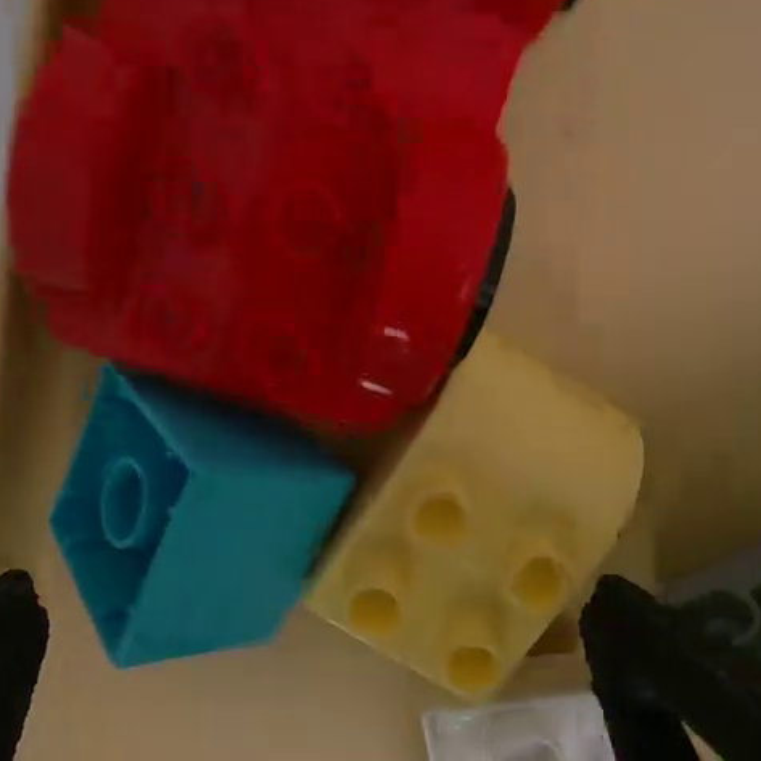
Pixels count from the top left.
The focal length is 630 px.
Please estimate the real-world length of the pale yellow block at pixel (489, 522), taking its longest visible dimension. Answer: 5.1 centimeters end to end.
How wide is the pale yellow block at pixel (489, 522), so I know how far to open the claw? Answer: 3.4 centimeters
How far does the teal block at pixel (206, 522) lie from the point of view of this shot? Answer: That's 8.4 centimeters.
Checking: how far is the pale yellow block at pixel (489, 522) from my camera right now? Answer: The camera is 9.0 centimeters from the pale yellow block at pixel (489, 522).
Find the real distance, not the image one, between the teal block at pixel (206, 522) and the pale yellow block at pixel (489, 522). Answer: Just about 4.0 centimeters.
